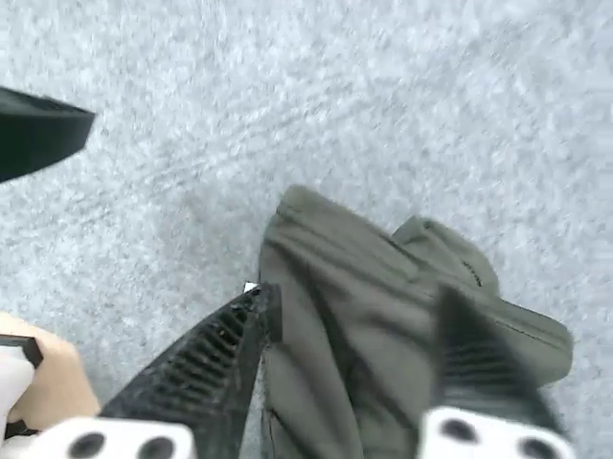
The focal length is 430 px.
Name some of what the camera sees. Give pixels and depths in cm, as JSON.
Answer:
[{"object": "grey carpeted table", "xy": [431, 96], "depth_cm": 25.8}, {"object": "dark olive shirt", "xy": [384, 287], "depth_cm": 25.7}]

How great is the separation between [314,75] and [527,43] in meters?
0.127

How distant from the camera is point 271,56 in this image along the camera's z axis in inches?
10.05

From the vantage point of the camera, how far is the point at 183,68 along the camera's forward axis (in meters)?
0.254

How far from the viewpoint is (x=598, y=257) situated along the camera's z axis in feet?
0.871

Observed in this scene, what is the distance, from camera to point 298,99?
0.257 m

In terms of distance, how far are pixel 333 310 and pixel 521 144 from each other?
14.9cm

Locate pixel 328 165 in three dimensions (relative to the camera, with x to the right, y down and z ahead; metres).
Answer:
(0.016, -0.034, 0.259)

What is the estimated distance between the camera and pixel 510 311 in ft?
0.848

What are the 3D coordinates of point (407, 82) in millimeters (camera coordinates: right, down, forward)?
(63, -83, 258)

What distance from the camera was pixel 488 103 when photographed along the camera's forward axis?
0.851 feet

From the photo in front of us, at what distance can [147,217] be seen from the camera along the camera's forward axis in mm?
257

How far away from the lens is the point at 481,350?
93 mm

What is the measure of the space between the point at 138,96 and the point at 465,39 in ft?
0.638

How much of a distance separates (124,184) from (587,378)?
0.305 meters
